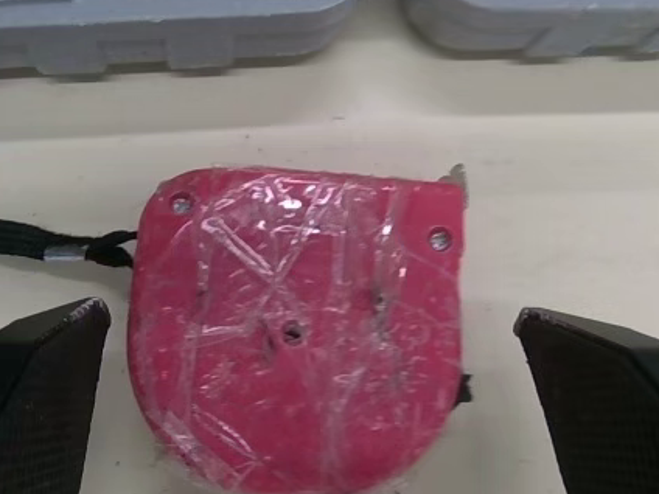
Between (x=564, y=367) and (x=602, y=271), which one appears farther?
(x=602, y=271)

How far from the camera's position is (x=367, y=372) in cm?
9.4

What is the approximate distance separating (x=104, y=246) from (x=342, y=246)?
0.043m

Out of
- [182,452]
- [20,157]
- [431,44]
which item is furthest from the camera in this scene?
[431,44]

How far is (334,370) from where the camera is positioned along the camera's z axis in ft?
0.305

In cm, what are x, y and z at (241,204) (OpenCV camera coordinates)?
(-1.4, -0.7, 9.7)

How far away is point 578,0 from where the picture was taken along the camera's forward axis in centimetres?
11.9

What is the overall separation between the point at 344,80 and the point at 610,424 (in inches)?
3.17

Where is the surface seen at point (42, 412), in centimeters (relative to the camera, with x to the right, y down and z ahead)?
(-3.4, 1.9, 6.7)

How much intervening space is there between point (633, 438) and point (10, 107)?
0.378 ft

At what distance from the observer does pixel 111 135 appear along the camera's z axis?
0.114 meters

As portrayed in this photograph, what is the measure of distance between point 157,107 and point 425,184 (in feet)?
0.177

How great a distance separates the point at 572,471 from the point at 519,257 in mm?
45

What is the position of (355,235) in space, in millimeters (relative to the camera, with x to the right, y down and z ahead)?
(4, -2, 99)

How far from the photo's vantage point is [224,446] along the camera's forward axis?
89 millimetres

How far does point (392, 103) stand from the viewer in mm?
127

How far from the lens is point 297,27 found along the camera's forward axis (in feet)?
0.366

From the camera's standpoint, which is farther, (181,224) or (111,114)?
(111,114)

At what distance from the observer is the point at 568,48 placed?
132 millimetres

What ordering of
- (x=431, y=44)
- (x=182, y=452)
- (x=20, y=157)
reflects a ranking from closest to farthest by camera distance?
1. (x=182, y=452)
2. (x=20, y=157)
3. (x=431, y=44)

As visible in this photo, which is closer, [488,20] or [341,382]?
[341,382]

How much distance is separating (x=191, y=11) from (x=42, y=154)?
0.126 feet

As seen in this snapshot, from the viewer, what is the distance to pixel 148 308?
0.091 metres
